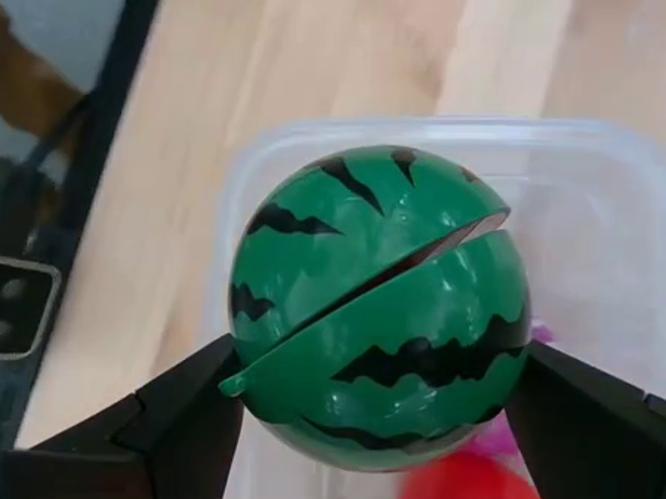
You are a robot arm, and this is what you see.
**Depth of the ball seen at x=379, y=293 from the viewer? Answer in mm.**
77

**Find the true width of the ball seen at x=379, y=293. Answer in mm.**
54

